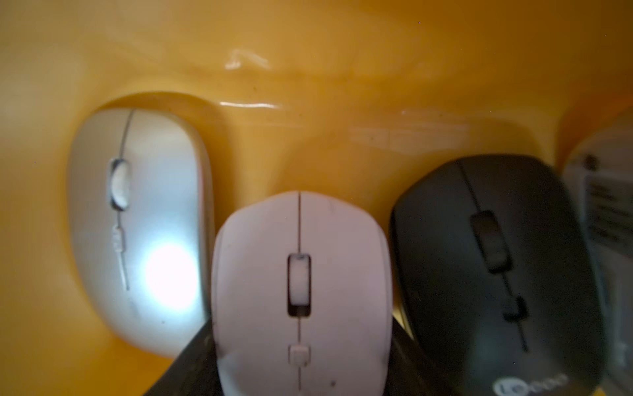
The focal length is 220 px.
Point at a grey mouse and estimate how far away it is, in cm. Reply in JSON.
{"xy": [139, 169], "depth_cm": 8.5}
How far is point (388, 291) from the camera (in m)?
0.075
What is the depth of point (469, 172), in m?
0.074
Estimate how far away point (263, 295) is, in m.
0.075
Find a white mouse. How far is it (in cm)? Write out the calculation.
Location: (302, 270)
Edge pixels: (212, 293), (391, 293)
Apparent size = 391 − 212 = 179 px
Real size ≈ 6.2 cm
Depth = focal length × real size / apparent size = 220 × 6.2 / 179 = 7.6 cm
